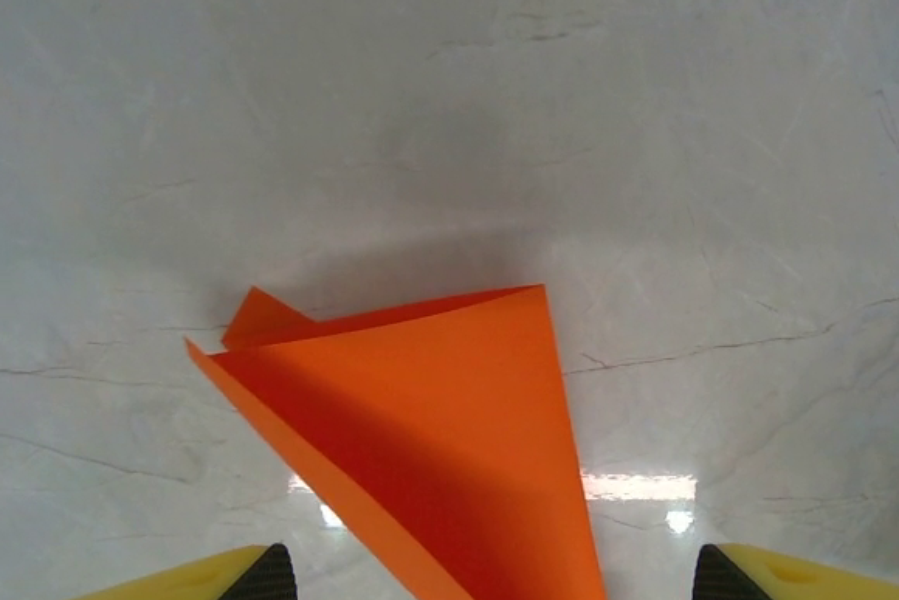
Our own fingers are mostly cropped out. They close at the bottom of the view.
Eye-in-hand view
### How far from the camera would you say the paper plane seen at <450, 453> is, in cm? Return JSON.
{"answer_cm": 15.0}

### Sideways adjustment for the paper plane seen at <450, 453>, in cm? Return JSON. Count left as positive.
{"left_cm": 1.0}

